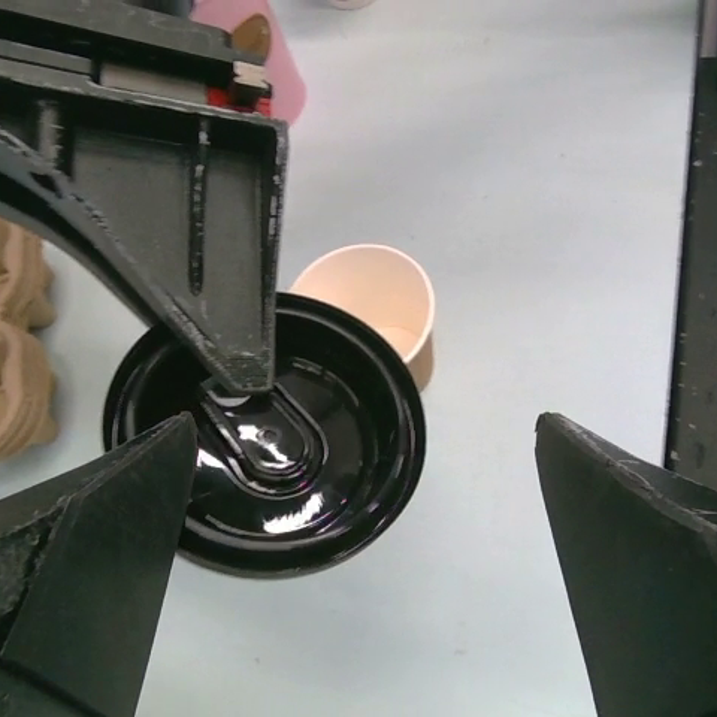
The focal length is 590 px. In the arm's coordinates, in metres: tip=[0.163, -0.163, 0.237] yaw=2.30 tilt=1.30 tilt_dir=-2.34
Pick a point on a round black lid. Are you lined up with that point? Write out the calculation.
Round black lid: at (308, 463)
Where the gripper would land if lowered straight down: (384, 454)
Error right in the picture ≈ -0.025 m
Error up in the picture ≈ -0.001 m
Picture right, in the arm's axes = (cos(yaw), sin(yaw)) = (cos(2.30), sin(2.30)) = (-0.666, 0.746)
Picture up, in the arm's axes = (-sin(yaw), cos(yaw)) = (-0.746, -0.666)
Move = error right × picture right + error up × picture up = -0.025 × (-0.666, 0.746) + (-0.001) × (-0.746, -0.666) = (0.017, -0.018) m
Goal = tip + move = (0.163, -0.163) + (0.017, -0.018) = (0.180, -0.181) m
Length of the move = √(0.017² + (-0.018)²) = 0.025 m
Lined up (within 0.02 m)? 0.025 ≥ 0.02, so no
